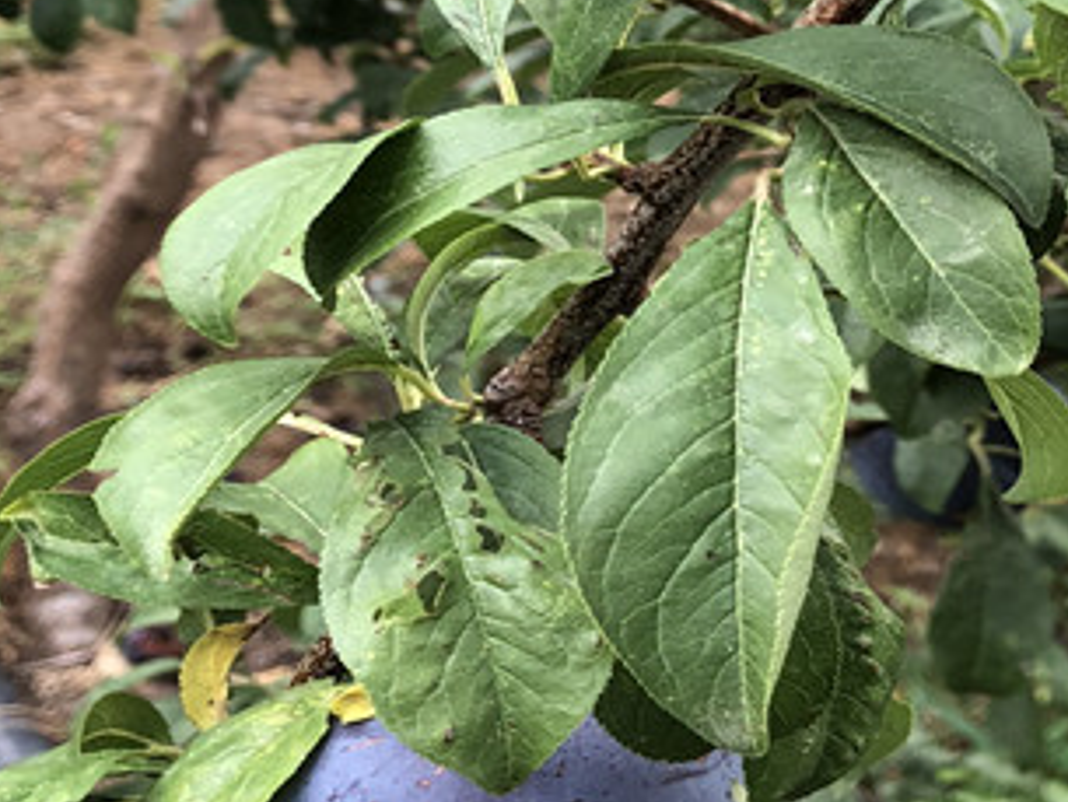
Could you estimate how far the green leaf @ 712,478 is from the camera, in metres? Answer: 0.404 metres
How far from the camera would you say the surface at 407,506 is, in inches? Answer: 17.3 inches
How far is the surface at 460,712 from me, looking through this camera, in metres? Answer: 0.422 metres
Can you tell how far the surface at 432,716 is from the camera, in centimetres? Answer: 42.1 centimetres
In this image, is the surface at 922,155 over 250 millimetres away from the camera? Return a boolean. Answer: True
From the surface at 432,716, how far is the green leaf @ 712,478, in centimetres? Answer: 4.6 centimetres
